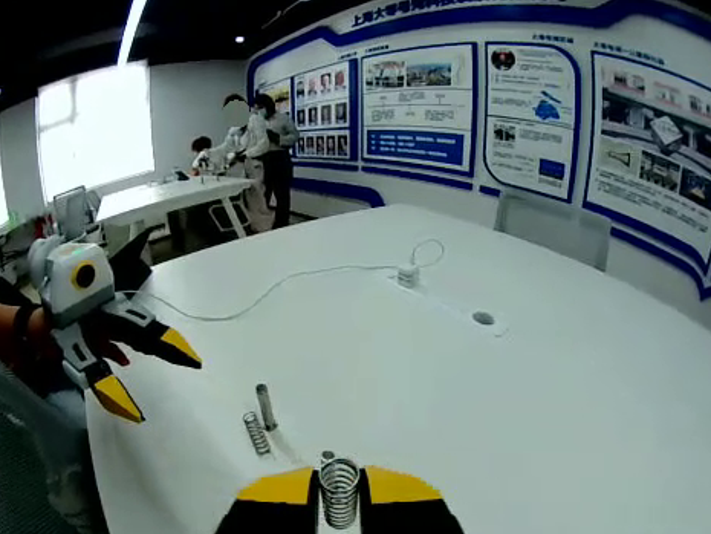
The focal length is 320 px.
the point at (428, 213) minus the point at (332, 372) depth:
83.1 cm
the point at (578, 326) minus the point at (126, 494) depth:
30.7 cm
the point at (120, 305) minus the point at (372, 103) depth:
-248.1 cm
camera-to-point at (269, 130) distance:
250.4 cm
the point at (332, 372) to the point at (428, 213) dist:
95.4 cm
